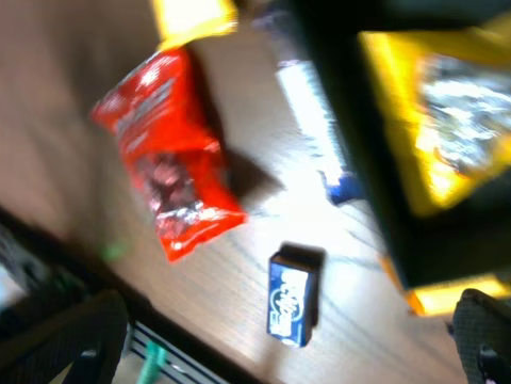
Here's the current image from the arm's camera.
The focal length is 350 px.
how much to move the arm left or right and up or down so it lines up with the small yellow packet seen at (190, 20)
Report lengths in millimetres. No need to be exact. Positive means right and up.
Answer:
[-67, 79]
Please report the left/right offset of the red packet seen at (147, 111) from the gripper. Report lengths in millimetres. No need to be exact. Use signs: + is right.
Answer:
-114
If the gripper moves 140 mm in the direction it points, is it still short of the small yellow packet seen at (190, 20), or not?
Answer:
yes
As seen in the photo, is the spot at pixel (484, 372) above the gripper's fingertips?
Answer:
no
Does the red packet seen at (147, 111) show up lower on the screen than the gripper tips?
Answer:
no
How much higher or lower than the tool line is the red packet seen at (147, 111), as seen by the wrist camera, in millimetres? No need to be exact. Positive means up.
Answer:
13
